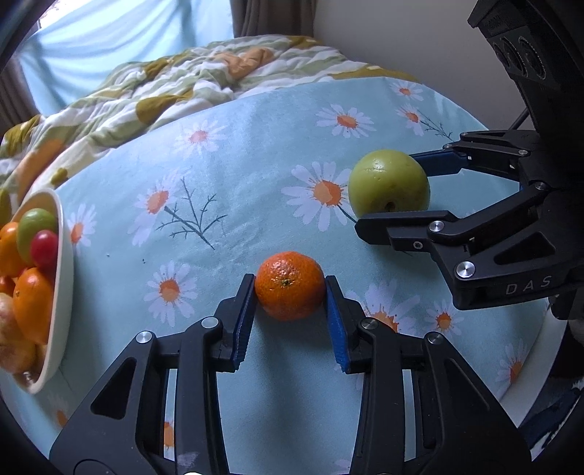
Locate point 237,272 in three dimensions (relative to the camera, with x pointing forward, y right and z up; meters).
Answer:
(0.132, -0.032, -0.030)

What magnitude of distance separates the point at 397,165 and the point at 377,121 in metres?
0.13

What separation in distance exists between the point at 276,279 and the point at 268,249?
0.134 ft

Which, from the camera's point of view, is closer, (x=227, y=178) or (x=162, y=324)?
(x=162, y=324)

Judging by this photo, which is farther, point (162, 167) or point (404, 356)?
point (162, 167)

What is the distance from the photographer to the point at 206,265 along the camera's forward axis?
5.21 inches

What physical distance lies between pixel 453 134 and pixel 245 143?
0.844ft

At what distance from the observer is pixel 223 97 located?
0.47 meters

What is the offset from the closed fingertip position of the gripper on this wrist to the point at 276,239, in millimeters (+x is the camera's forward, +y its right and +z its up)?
(12, -9, 24)

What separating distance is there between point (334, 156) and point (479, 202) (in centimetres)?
15.8

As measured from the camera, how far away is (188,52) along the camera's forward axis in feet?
2.23

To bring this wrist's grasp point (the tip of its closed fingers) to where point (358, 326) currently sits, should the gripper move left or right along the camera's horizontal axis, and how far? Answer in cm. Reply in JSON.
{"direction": "right", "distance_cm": 2.6}

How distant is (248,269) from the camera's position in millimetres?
133

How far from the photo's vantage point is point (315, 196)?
6.30 inches

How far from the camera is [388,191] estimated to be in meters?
0.11

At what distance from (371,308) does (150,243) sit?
0.503 feet

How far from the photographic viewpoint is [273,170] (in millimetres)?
170

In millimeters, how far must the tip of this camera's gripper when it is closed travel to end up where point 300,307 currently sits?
32

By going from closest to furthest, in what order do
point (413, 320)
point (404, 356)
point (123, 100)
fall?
point (404, 356), point (413, 320), point (123, 100)

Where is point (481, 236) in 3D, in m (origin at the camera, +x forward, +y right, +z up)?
(0.070, 0.082, -0.006)

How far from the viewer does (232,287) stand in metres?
0.13

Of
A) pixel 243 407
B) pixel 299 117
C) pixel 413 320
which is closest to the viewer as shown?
pixel 243 407

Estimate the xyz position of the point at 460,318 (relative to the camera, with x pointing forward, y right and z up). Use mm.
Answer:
(116, 122, -69)

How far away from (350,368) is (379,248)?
0.09m

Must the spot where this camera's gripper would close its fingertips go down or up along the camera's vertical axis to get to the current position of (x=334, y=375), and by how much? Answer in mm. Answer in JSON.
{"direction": "down", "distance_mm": 50}

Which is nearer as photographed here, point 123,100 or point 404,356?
point 404,356

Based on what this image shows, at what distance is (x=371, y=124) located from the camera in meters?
0.21
